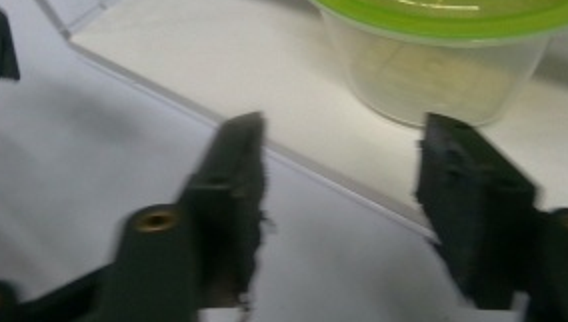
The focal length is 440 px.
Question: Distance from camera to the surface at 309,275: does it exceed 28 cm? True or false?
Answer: False.

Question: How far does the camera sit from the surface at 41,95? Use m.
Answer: 0.247 m.

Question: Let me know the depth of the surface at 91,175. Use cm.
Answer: 20.6 cm.

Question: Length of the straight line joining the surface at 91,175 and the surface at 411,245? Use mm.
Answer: 146 mm.

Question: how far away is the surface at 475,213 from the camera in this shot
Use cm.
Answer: 7.4 cm.

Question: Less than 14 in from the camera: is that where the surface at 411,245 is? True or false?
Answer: True.

